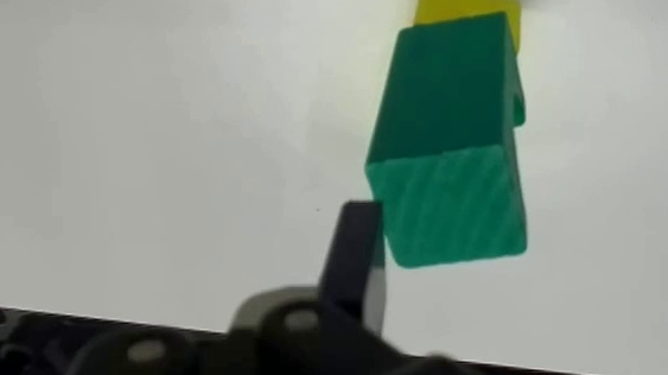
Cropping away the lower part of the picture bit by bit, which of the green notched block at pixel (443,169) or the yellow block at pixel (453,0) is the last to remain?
the yellow block
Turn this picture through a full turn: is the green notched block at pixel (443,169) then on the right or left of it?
right
